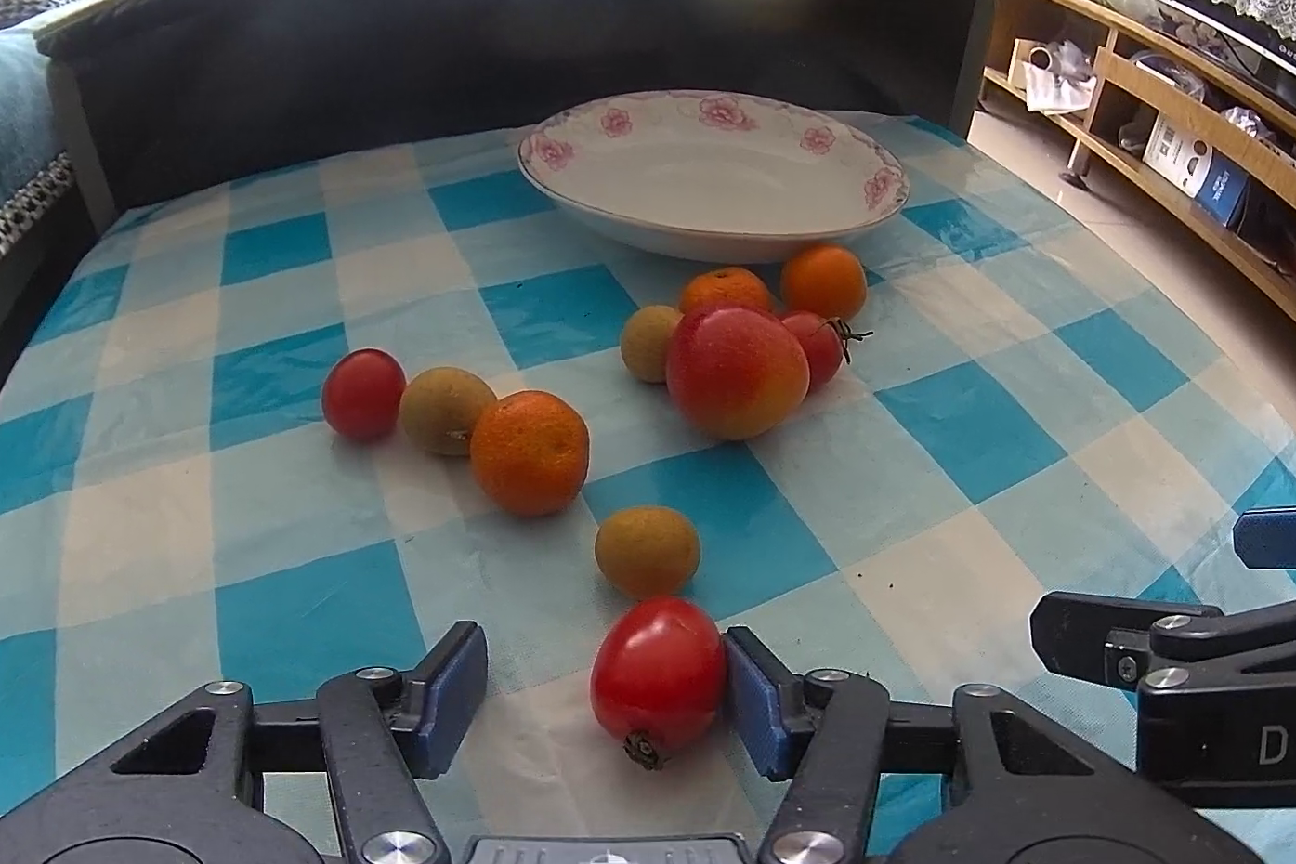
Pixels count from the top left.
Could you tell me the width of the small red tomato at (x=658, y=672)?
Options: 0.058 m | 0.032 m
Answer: 0.032 m
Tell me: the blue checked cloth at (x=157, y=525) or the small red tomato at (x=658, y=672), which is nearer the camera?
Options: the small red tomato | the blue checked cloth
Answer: the small red tomato
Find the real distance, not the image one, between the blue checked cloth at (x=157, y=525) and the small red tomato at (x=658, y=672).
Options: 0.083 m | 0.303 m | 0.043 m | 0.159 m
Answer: 0.159 m
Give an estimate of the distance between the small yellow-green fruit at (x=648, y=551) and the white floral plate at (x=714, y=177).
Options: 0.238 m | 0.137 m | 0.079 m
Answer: 0.238 m
